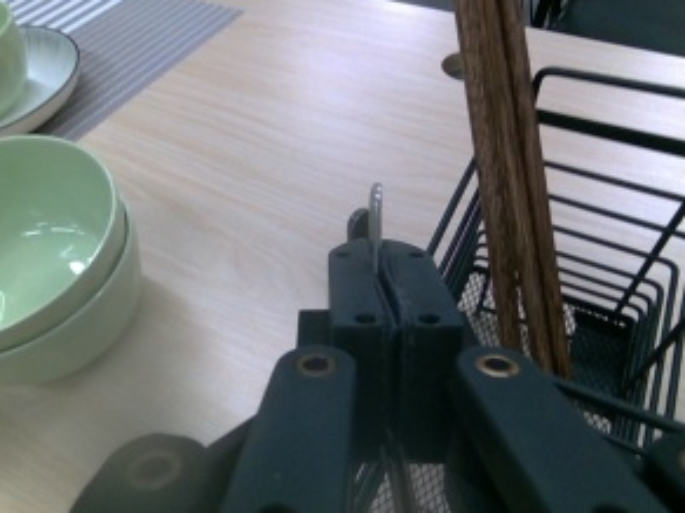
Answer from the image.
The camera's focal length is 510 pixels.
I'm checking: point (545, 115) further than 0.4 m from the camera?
No.

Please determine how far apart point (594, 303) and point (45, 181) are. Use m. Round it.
Around 0.31 m.

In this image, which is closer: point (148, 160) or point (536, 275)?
Point (536, 275).

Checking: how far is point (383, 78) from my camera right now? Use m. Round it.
Around 0.43 m.

